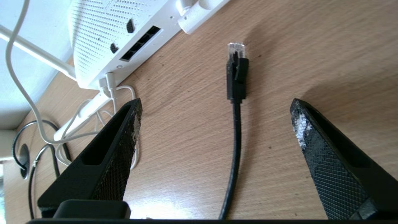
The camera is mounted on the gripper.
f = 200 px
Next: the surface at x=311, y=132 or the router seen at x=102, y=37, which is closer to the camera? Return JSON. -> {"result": "surface at x=311, y=132"}
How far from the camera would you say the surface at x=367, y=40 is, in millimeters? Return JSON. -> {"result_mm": 101}
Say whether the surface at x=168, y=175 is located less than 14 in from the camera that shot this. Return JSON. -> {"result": true}
